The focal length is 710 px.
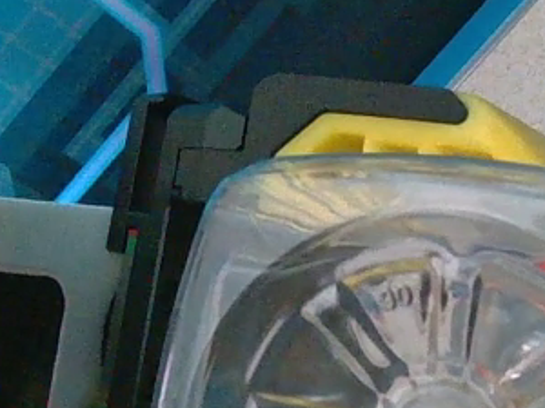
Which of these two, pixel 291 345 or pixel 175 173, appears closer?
pixel 291 345

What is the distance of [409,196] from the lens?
6.7 cm

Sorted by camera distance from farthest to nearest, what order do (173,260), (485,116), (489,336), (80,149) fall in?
(80,149) > (173,260) > (485,116) > (489,336)

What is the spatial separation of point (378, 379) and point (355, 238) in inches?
0.54

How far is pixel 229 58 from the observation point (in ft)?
2.43

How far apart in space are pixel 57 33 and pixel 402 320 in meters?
0.67

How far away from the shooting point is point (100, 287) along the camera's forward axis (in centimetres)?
15.4

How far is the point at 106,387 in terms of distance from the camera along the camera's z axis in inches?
5.62

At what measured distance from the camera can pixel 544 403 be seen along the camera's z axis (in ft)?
0.20

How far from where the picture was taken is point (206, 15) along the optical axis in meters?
0.71

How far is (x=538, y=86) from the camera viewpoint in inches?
25.95

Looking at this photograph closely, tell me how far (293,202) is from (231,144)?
66 mm

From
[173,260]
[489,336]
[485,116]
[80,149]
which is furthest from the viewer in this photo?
[80,149]

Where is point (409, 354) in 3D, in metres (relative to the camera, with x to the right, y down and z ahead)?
(0.013, 0.014, 0.066)

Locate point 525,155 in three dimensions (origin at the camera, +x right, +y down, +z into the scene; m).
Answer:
(0.038, -0.008, 0.104)

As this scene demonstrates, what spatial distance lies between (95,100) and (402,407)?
0.69 metres

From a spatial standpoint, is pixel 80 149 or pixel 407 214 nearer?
pixel 407 214

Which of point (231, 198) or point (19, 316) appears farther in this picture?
point (19, 316)

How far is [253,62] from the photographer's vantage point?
2.459 feet

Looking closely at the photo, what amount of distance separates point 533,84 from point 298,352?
0.66 metres

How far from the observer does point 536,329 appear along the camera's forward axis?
0.06 metres

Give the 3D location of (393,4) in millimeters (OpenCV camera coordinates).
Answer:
(131, -216, 767)

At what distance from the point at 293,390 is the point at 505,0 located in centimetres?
80.0
